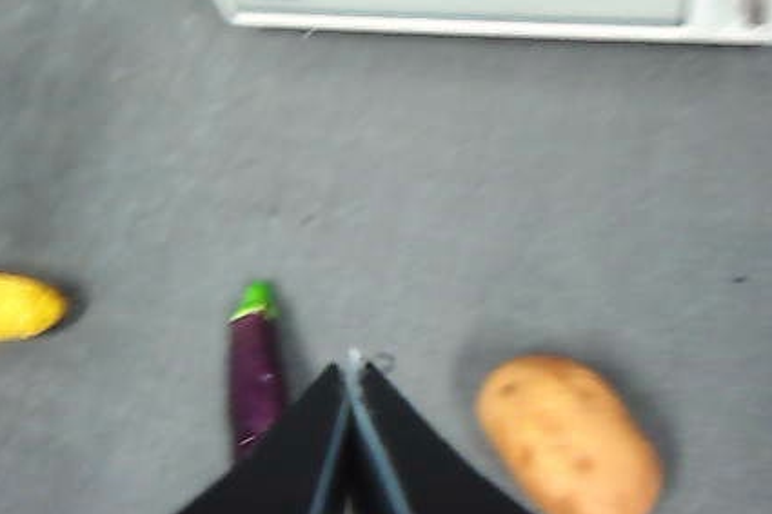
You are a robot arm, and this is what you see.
Query: Need the left-right offset of the eggplant @ <253, 375> wrt the fingertips. I need it in m.
Result: Left: 0.053 metres.
Query: With 0.1 metres more along my pointing direction, would I still be short of the eggplant @ <253, 375>? (Y/N)
Result: Y.
